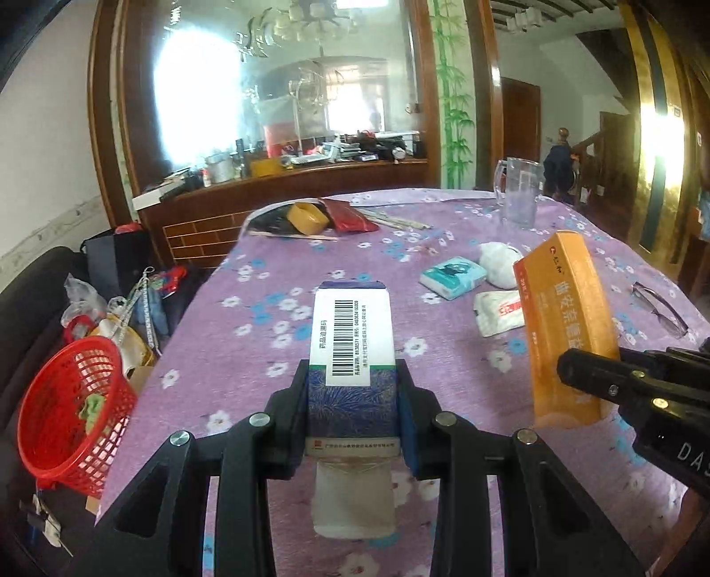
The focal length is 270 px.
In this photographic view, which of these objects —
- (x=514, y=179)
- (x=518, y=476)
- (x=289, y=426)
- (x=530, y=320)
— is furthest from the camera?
(x=514, y=179)

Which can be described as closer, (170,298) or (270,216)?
(270,216)

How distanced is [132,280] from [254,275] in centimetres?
91.0

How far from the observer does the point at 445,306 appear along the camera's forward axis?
29.8 cm

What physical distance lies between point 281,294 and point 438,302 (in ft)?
0.64

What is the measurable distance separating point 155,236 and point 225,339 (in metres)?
1.07

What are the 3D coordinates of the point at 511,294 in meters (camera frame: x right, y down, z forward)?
(0.166, -0.002, 0.252)

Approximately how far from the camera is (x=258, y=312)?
1.039ft

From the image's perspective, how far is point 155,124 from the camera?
84.6 centimetres

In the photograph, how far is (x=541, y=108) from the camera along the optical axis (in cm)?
300.5

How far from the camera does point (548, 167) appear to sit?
211.3cm

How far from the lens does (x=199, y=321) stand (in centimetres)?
30.6

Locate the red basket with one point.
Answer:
(67,399)

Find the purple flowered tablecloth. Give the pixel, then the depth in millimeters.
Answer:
[275,355], 255 millimeters

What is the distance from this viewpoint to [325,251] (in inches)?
17.55

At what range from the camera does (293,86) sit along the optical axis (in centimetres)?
79.3

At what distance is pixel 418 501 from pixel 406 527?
20mm

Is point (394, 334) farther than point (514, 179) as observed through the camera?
No

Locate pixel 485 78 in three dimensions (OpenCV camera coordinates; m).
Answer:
(0.489, -0.806, 0.676)
